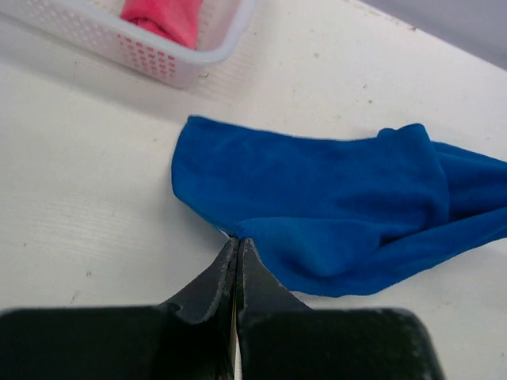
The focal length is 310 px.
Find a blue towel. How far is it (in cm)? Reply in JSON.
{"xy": [365, 210], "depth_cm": 37.7}
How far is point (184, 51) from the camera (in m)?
0.271
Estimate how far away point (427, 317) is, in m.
0.391
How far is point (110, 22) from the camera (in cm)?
25.6
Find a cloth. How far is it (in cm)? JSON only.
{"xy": [171, 19], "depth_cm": 31.0}
